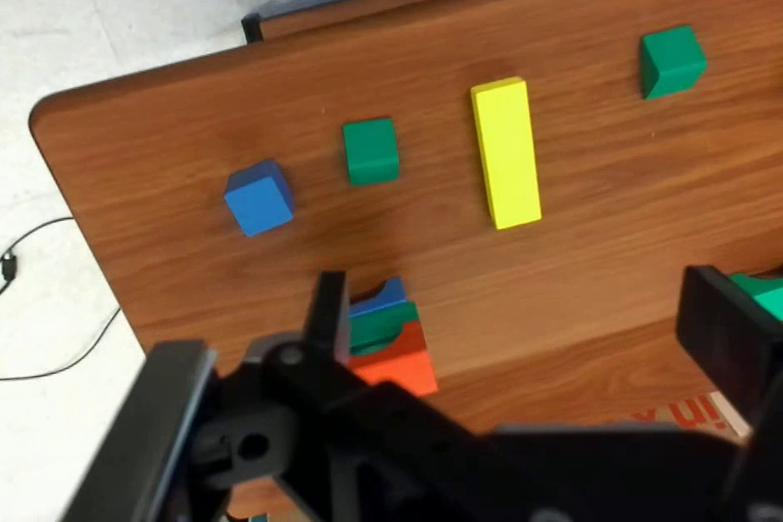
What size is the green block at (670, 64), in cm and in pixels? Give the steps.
Physical span: about 3.7 cm
Opposite edges: (662, 31), (678, 91)
Apparent span = sqrt((678 - 662)^2 + (91 - 31)^2) = 62 px
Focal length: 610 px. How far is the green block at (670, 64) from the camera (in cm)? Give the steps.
Distance = focal length * physical span / apparent span = 610 * 3.7 / 62 = 36.4 cm
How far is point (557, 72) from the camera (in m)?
0.363
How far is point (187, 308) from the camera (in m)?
0.400
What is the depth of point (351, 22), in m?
0.344
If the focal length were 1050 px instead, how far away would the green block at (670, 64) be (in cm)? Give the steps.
Distance = focal length * physical span / apparent span = 1050 * 3.7 / 62 = 62.7 cm
